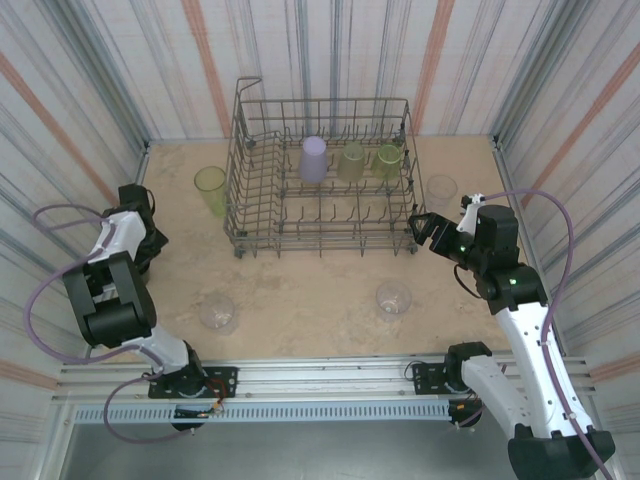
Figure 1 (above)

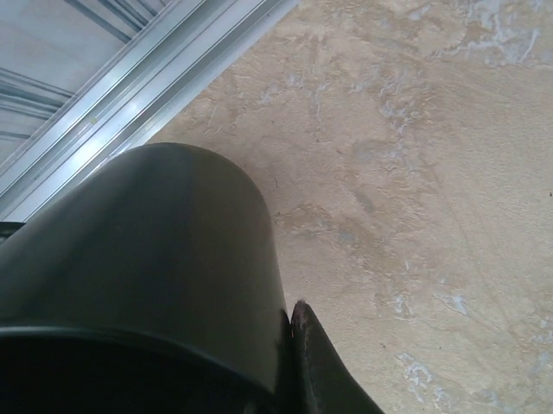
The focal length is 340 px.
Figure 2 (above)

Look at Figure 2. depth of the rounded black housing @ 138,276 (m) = 0.06
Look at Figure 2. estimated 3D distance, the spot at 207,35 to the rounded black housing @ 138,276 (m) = 0.16
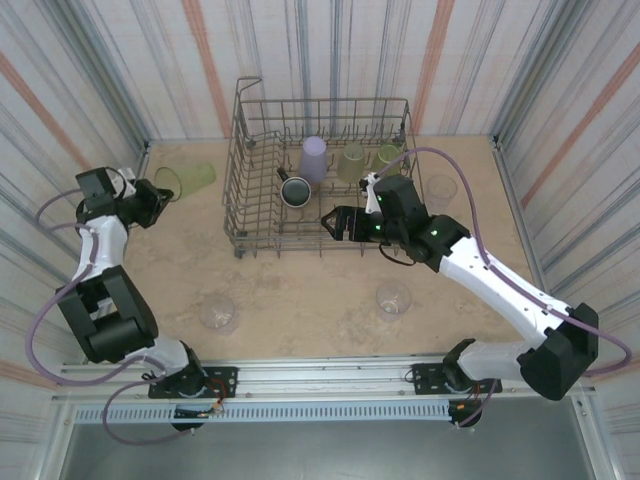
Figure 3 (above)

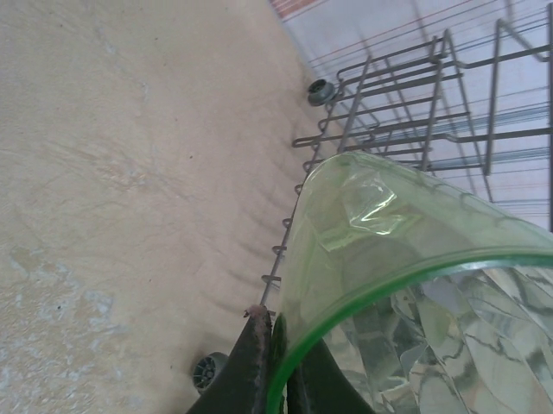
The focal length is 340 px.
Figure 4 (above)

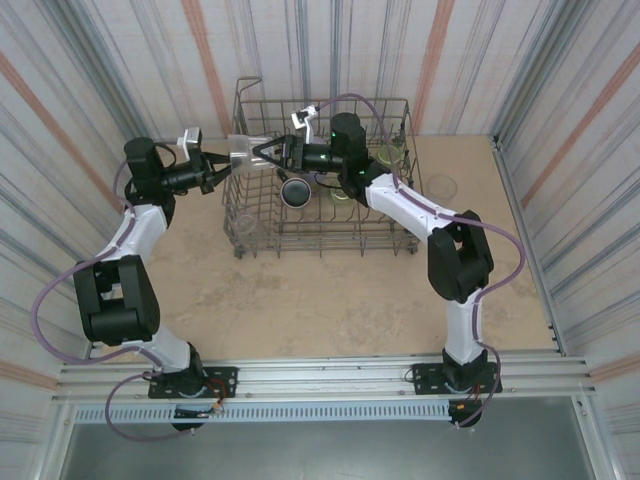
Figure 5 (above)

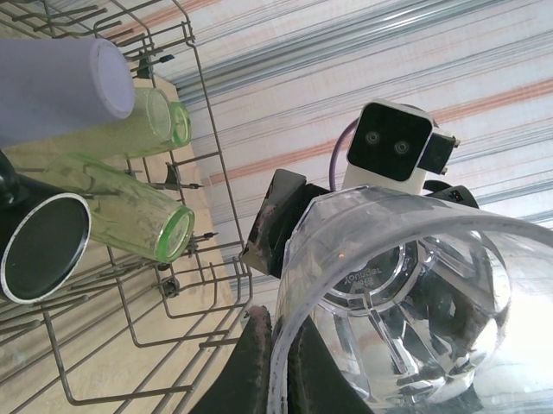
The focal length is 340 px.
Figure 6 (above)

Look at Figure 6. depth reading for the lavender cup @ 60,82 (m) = 0.24
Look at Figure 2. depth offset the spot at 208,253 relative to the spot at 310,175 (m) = -0.07
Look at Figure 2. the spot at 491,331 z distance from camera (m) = 0.15
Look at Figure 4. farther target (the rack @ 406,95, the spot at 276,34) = rack @ 406,95
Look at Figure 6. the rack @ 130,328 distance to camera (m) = 0.42
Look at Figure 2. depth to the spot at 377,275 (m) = 0.15
